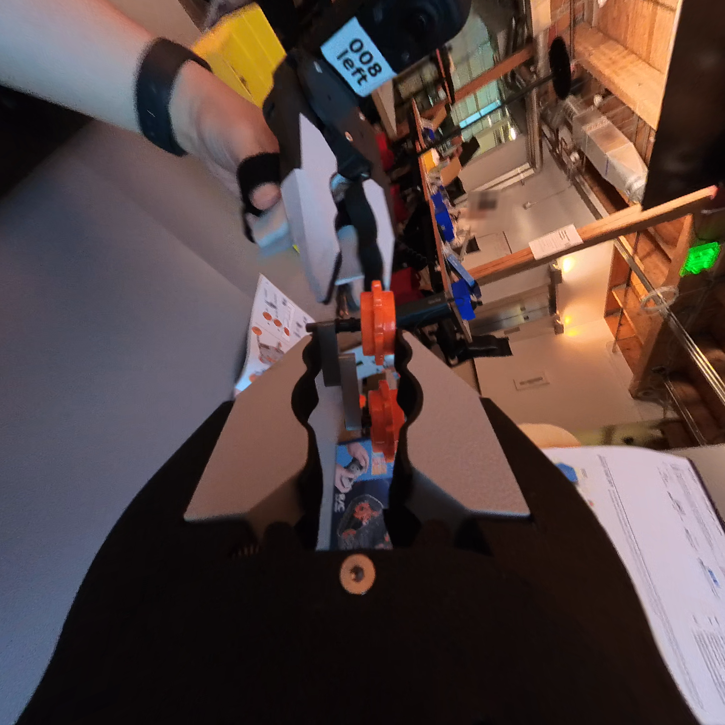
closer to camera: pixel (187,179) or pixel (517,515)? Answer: pixel (517,515)
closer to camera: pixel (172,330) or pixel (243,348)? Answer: pixel (172,330)
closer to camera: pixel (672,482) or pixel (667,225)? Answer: pixel (672,482)
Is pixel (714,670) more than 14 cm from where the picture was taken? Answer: yes
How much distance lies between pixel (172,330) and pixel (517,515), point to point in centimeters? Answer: 32.9 cm
